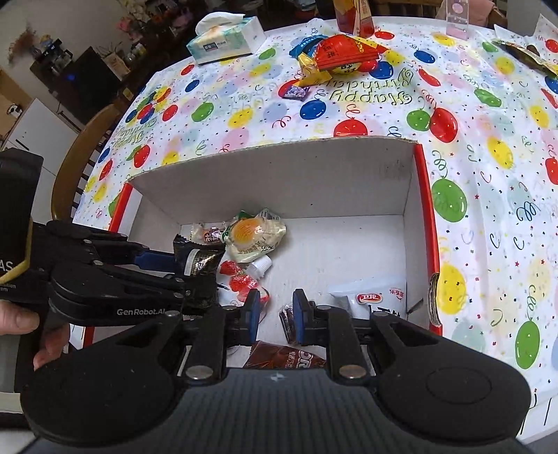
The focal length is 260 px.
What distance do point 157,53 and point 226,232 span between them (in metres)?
3.20

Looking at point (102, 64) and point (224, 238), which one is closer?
point (224, 238)

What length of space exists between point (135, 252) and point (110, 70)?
259.7 centimetres

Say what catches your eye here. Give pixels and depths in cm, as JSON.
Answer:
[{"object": "balloon cloth", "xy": [488, 174], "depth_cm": 21.9}, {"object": "white pack", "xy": [377, 297], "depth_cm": 18.7}, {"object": "tissue box", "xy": [225, 40], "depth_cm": 43.8}]

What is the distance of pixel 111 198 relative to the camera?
421 millimetres

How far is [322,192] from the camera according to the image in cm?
23.1

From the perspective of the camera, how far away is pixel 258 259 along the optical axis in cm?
25.5

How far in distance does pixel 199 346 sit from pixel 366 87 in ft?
1.28

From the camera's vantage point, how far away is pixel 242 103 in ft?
1.29

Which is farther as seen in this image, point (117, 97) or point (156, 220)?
point (117, 97)

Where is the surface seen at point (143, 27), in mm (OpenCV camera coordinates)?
(-1613, -2488, 2105)

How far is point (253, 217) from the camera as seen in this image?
261 mm

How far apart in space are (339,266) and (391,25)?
1.738 feet

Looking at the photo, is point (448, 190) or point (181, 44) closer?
point (448, 190)

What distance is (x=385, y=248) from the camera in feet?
0.77

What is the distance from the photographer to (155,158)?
0.41 m

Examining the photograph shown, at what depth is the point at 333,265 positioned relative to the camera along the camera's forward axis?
0.24 meters

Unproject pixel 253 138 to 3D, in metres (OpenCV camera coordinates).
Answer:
(-0.033, -0.133, 0.350)
